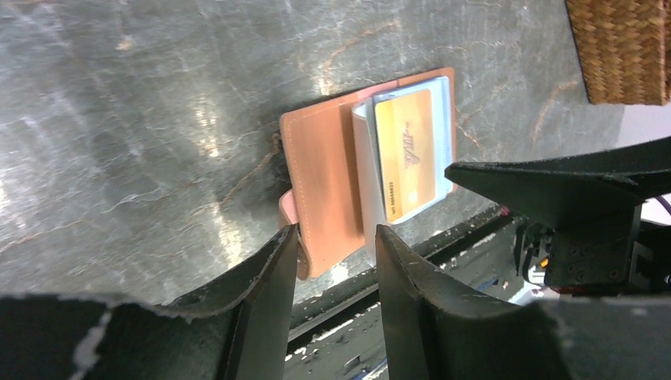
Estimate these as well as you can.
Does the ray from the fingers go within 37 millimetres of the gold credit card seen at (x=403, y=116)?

no

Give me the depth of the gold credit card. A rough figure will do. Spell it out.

two hundred thirty millimetres

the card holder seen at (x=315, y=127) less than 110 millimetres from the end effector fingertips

yes

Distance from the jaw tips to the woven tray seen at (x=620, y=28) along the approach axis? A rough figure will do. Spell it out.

two hundred seventy-four millimetres

